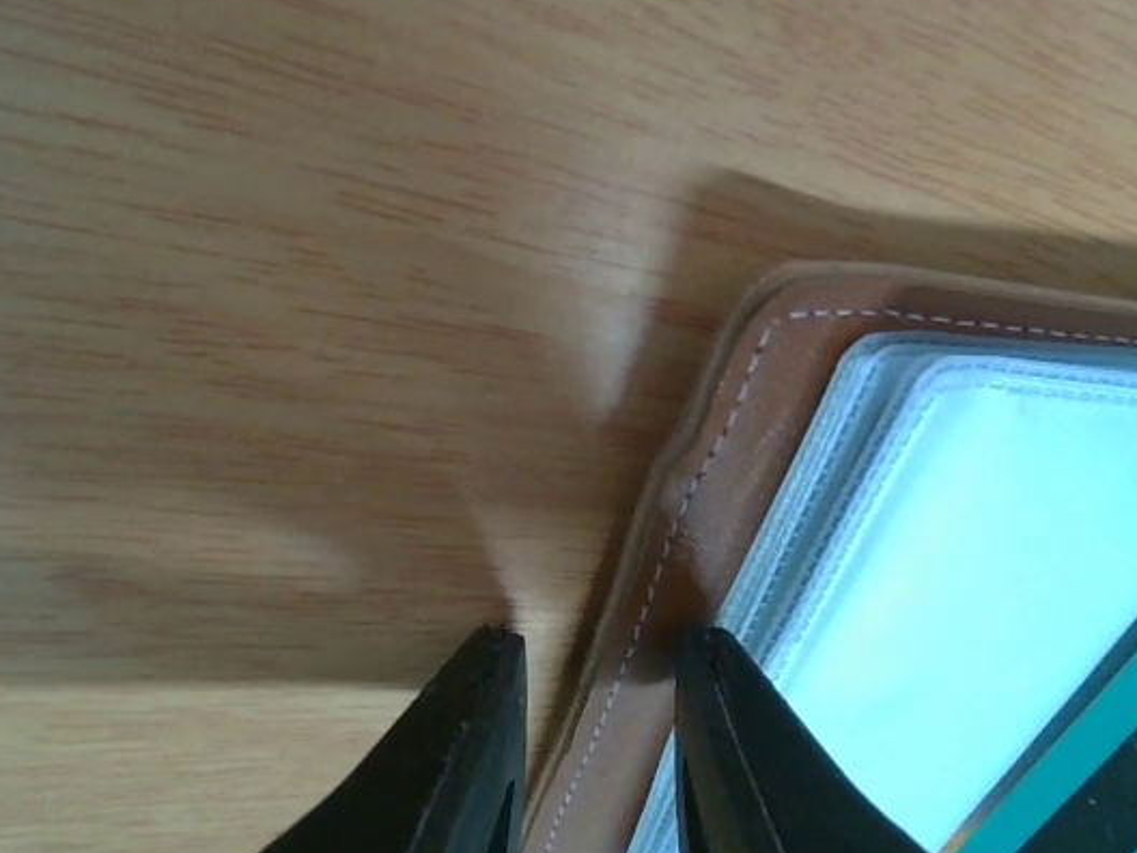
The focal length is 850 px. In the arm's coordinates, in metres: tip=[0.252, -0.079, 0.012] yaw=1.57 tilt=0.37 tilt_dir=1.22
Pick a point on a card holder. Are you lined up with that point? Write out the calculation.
Card holder: pixel (716, 479)
Going straight down, the gripper lands at: (601, 672)
Error right in the image ≈ 0.012 m
Error up in the image ≈ 0.026 m
Image right, in the arm's axes = (cos(yaw), sin(yaw)) = (cos(1.57), sin(1.57)) = (0.001, 1.000)
Image up, in the arm's axes = (-sin(yaw), cos(yaw)) = (-1.000, 0.001)
Move = error right * image right + error up * image up = 0.012 * (0.001, 1.000) + 0.026 * (-1.000, 0.001) = (-0.026, 0.012) m
Goal = tip + move = (0.252, -0.079) + (-0.026, 0.012) = (0.226, -0.067) m
Length of the move = sqrt((-0.026)^2 + 0.012^2) = 0.029 m
Lined up (within 0.02 m)? 0.029 >= 0.02, so no
